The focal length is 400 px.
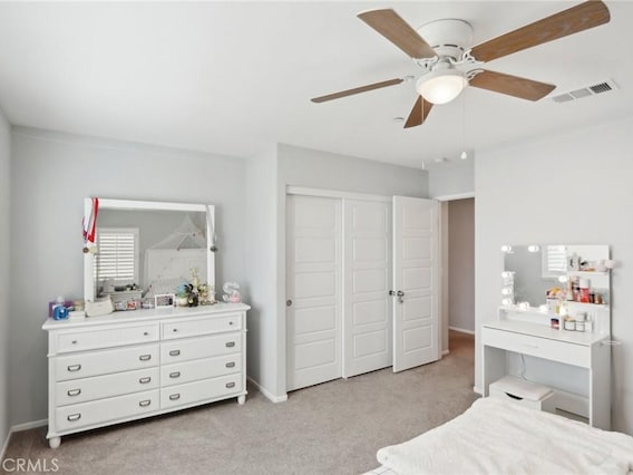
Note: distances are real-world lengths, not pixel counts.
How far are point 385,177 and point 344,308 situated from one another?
1611 millimetres

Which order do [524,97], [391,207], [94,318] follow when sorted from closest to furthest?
[524,97] < [94,318] < [391,207]

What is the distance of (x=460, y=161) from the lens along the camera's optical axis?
456cm

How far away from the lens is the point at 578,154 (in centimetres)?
325

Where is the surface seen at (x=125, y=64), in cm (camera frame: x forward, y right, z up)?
(222, -105, 95)

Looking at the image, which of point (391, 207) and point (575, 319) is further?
point (391, 207)

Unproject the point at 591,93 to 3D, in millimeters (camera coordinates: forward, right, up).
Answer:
(2498, 1780, 934)

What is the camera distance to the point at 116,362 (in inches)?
129

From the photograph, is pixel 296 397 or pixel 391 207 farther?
pixel 391 207

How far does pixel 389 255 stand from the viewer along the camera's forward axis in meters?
4.74

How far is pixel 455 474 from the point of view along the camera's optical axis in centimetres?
163

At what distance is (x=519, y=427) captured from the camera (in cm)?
202

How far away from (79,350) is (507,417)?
3082mm

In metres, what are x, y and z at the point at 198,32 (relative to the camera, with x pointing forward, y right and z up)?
(1.89, -0.55, 0.97)

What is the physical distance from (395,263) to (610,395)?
229 cm

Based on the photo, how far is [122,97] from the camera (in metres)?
2.72

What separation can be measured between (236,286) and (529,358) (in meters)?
2.95

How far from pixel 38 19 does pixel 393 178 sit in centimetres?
370

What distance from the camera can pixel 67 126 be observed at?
11.2 feet

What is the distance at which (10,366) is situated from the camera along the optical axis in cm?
332

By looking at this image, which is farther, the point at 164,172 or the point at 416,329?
the point at 416,329

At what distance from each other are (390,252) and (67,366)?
335cm

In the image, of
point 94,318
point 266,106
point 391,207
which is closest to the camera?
point 266,106
